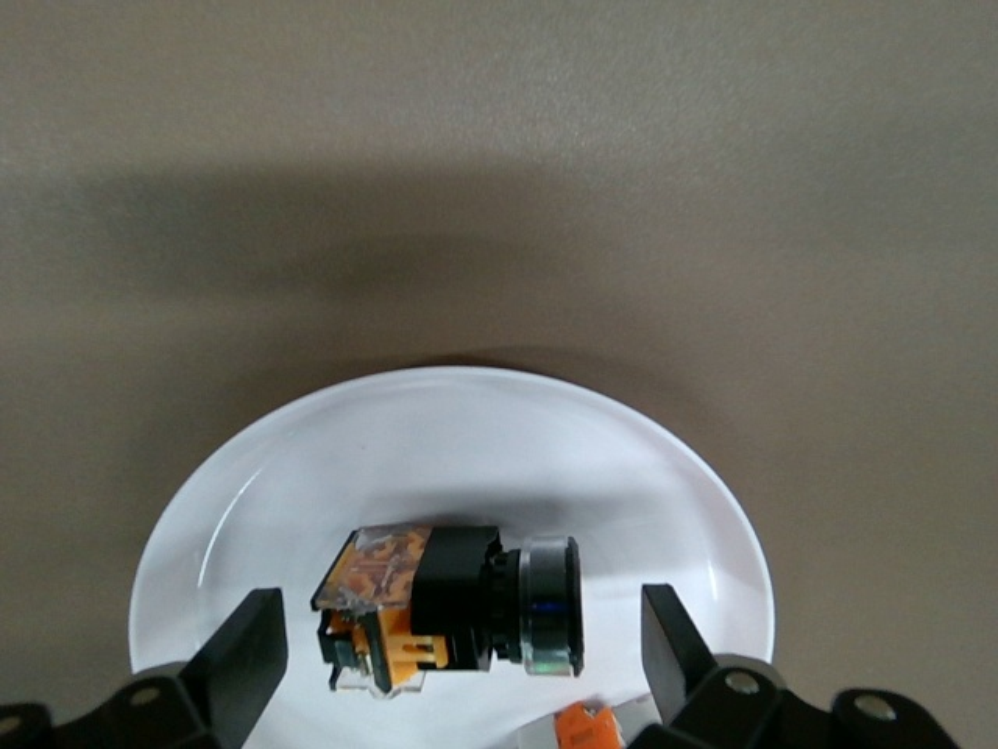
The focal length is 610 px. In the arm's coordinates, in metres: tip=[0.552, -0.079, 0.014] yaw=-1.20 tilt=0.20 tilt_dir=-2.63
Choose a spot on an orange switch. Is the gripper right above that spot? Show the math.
Orange switch: at (452, 609)
Going straight down, the gripper lands at: (462, 596)
Error right in the image ≈ -0.002 m
Error up in the image ≈ 0.007 m (measured in the arm's xy plane; from this camera angle, the point appears below the landing spot)
Image right, in the arm's axes = (cos(yaw), sin(yaw)) = (cos(-1.20), sin(-1.20)) = (0.362, -0.932)
Image up, in the arm's axes = (-sin(yaw), cos(yaw)) = (0.932, 0.362)
Move = error right × image right + error up × image up = -0.002 × (0.362, -0.932) + 0.007 × (0.932, 0.362) = (0.006, 0.004) m
New position = tip + move = (0.552, -0.079) + (0.006, 0.004) = (0.558, -0.075) m
Length of the move = √(0.006² + 0.004²) = 0.007 m
Lined up (within 0.02 m)? 0.007 < 0.02, so yes
